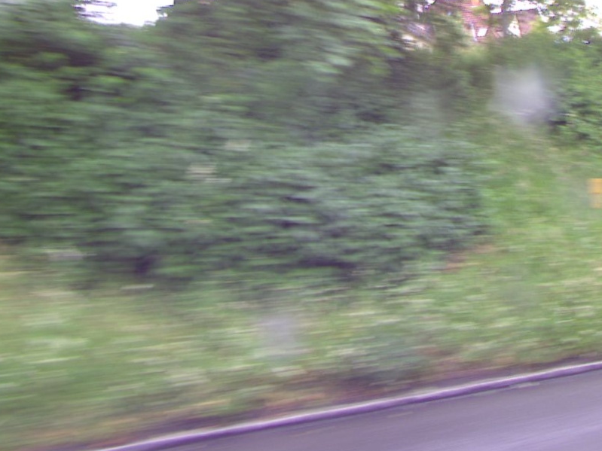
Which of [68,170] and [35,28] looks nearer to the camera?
[68,170]

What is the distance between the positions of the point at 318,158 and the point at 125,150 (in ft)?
6.19

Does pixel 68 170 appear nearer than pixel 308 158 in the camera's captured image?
Yes

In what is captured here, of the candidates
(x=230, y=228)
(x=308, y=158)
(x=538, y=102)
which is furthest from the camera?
(x=538, y=102)

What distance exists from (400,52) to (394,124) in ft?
14.0

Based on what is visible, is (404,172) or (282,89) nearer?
(282,89)

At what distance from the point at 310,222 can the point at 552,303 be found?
2.60 m

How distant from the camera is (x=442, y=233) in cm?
889

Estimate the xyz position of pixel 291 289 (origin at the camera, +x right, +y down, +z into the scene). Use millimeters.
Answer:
(-85, 528, 6504)

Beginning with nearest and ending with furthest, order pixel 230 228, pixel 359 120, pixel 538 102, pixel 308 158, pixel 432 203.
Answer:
pixel 230 228 → pixel 308 158 → pixel 432 203 → pixel 359 120 → pixel 538 102

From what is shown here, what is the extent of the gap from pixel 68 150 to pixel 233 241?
70.5 inches

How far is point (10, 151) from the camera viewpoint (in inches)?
307

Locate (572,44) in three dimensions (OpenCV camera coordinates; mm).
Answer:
(5598, -3593, 15121)

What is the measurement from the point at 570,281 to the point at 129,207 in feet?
15.1

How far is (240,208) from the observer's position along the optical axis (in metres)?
6.54

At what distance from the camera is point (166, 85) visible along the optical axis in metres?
7.86

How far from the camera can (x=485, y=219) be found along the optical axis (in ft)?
31.9

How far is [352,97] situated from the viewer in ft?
35.1

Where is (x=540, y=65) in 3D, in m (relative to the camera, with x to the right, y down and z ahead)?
(5.02, -3.24, 15.43)

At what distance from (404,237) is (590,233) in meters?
3.17

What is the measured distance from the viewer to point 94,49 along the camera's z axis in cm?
805

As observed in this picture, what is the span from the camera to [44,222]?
663cm

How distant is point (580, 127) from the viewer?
13.9 meters
